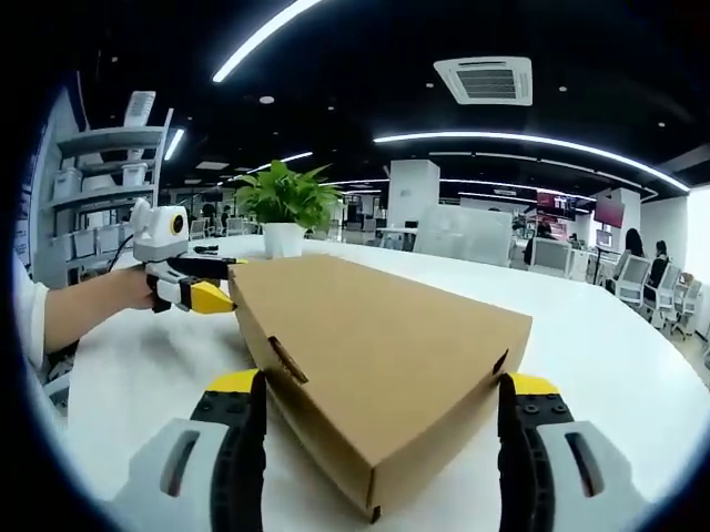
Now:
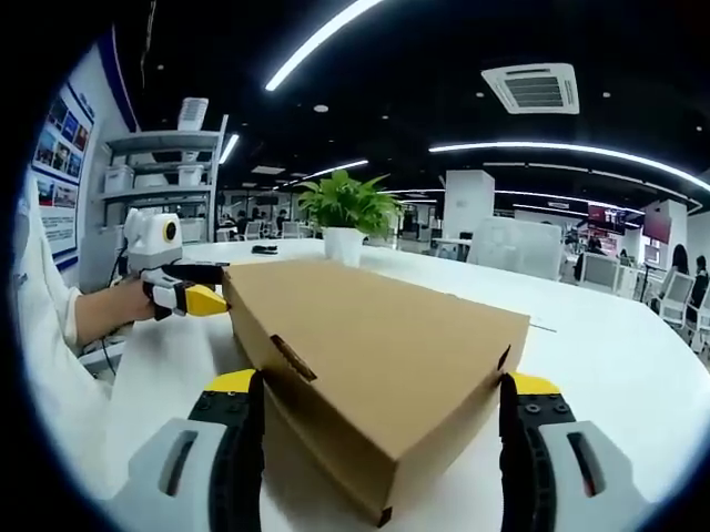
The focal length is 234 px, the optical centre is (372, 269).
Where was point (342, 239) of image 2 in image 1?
[281, 235]
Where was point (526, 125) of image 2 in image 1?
[475, 116]
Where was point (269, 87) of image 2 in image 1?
[216, 78]
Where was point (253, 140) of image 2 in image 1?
[197, 134]
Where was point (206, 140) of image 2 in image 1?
[152, 136]
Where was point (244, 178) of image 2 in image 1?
[187, 175]
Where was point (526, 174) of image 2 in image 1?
[472, 163]
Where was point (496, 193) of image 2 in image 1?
[441, 182]
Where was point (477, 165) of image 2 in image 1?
[423, 155]
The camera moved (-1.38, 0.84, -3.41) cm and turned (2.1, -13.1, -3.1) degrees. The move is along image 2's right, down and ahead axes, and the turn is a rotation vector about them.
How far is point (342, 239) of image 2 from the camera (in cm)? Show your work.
Same point in image 1: (281, 235)
Lens distortion: small
Corrected for the turn = (281, 235) rotated by (-2.1, 13.1, 3.1) degrees = (340, 242)
Parallax in y = 242 - 239 = 3 px, too small to triangulate
Depth by eye ≈ 79.7 cm
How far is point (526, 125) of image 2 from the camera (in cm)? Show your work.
Same point in image 1: (475, 116)
Lens distortion: too large to triangulate
Depth by eye ≈ 230.6 cm
